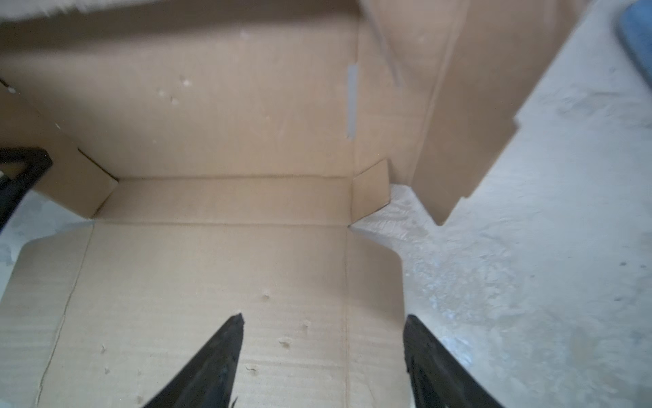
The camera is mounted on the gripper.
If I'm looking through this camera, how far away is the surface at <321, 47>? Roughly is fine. 15 cm.
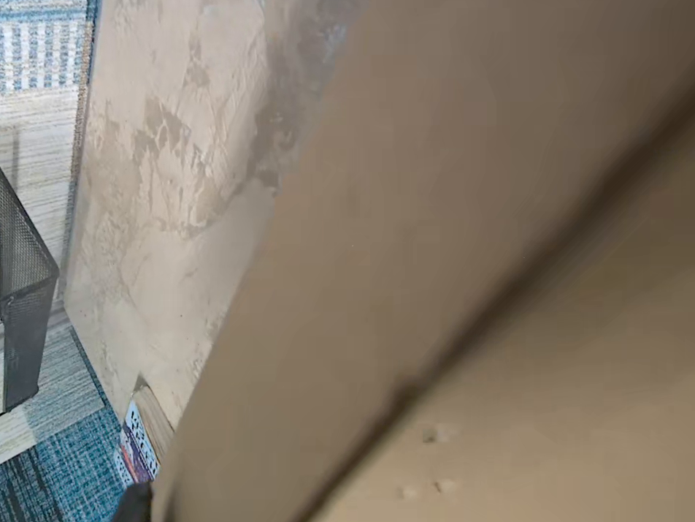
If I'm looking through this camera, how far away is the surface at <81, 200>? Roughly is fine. 47 cm.
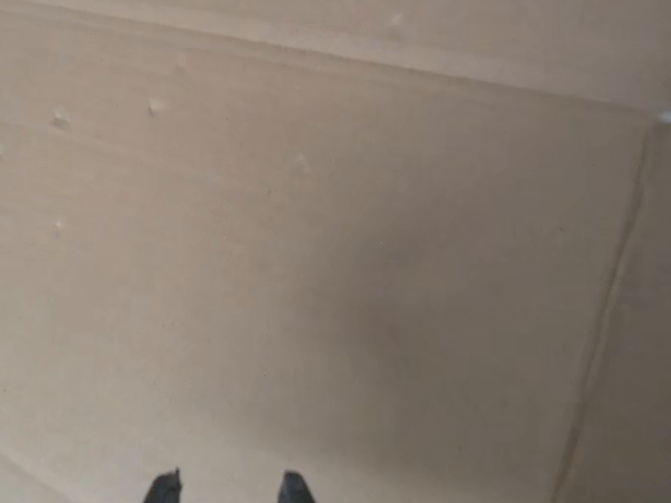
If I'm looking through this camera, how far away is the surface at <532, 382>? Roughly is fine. 15 cm.
